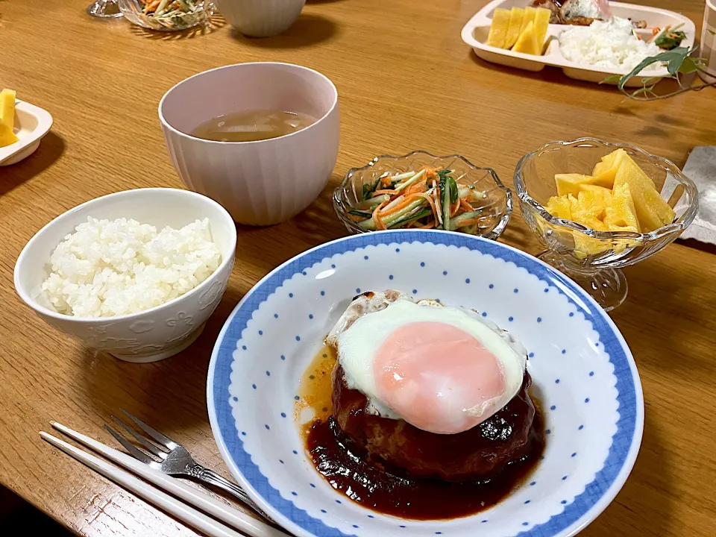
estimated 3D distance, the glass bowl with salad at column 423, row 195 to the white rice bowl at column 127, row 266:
0.19 m
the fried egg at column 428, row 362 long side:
0.10 m
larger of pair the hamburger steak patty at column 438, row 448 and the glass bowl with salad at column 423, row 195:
The glass bowl with salad
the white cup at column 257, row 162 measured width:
0.12 m
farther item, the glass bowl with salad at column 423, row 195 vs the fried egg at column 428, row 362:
The glass bowl with salad
